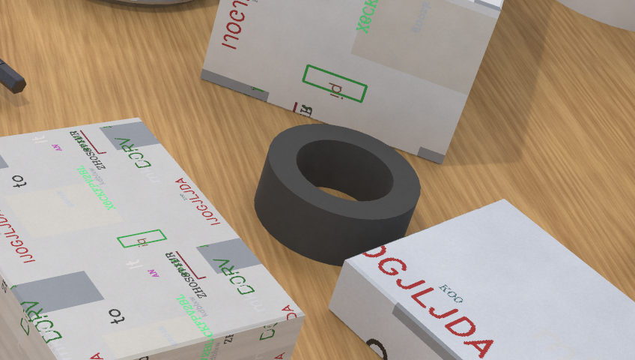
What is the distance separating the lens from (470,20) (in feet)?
1.553

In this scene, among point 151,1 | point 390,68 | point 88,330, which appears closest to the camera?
point 88,330

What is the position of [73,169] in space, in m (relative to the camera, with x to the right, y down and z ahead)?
(-0.068, -0.003, 0.398)

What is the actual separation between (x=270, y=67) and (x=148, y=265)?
0.470 feet

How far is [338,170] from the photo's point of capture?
1.544 ft

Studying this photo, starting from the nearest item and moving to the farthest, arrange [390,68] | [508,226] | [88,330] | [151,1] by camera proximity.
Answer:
[88,330] → [508,226] → [390,68] → [151,1]

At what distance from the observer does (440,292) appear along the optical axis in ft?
1.348

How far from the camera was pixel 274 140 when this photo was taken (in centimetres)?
45.4

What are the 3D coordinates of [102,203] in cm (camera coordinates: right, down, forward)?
(-5.9, 0.6, 38.9)

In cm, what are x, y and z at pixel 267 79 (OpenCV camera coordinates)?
(-1.7, -3.5, 50.2)

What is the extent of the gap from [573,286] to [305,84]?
125 millimetres

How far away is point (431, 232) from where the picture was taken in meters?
0.434

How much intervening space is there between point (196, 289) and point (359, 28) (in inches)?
5.75

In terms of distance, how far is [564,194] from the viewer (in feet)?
1.677

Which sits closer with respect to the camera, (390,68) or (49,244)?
(49,244)

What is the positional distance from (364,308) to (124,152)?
82mm

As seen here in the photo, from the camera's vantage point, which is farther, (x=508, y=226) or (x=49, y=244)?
(x=508, y=226)

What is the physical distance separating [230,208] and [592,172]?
0.496 ft

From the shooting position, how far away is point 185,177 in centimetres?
40.9

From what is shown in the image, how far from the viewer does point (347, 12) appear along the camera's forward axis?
48.2cm

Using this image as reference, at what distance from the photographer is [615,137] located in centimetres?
55.5

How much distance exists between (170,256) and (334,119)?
14.0 cm

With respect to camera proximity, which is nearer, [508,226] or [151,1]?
[508,226]
